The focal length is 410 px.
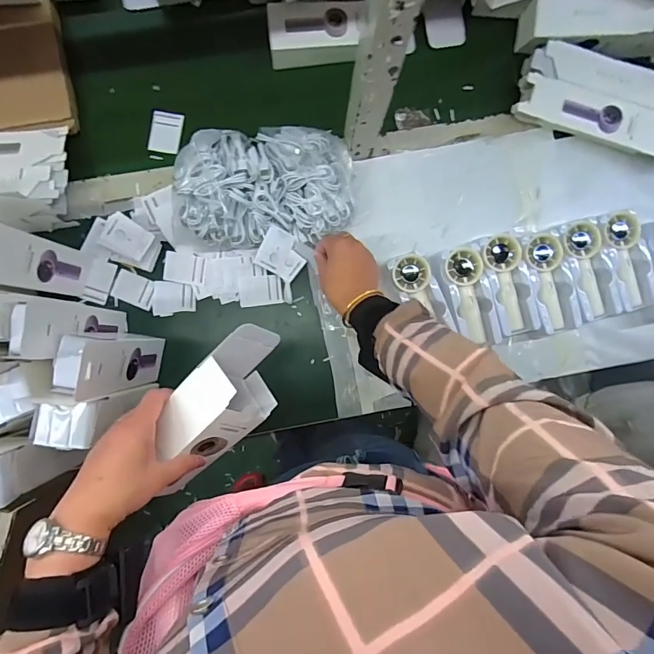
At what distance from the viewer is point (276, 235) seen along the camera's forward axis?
63.5cm

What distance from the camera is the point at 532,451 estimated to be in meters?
0.260

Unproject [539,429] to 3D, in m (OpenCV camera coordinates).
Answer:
(0.140, 0.067, 0.270)

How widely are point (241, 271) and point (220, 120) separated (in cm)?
29.4

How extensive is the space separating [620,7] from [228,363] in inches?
31.27

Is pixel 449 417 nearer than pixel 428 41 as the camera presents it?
Yes

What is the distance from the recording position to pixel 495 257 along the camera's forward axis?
0.635m

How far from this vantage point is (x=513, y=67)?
27.58 inches

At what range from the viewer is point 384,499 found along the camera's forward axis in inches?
13.61

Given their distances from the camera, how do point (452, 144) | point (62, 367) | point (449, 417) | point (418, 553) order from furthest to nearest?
point (452, 144), point (62, 367), point (449, 417), point (418, 553)

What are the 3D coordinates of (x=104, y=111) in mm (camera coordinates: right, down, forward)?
(-360, -349, 666)

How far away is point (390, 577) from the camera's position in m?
0.180

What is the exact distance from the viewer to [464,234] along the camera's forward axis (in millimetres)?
689

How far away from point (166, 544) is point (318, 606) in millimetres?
324

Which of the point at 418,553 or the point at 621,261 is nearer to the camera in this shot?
the point at 418,553

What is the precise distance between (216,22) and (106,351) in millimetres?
596

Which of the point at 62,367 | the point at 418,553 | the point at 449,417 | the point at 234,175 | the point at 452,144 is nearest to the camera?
the point at 418,553

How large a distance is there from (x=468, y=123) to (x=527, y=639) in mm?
722

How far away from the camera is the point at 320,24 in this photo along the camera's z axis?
2.089 ft

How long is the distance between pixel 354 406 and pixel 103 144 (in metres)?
0.581

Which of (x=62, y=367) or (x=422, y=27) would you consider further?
(x=422, y=27)

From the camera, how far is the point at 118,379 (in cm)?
51.7

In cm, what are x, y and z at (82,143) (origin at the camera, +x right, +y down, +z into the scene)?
(-38.9, -29.2, 65.4)
